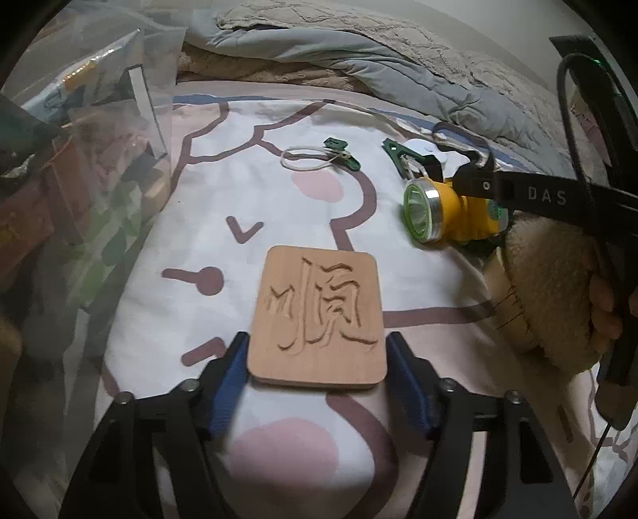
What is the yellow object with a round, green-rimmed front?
A small flashlight or headlamp
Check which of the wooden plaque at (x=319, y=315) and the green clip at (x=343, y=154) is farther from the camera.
the green clip
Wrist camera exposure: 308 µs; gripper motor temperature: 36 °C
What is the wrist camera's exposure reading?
The wrist camera's exposure reads 308 µs.
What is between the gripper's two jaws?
A carved wooden plaque
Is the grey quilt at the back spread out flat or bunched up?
The grey quilt is bunched up.
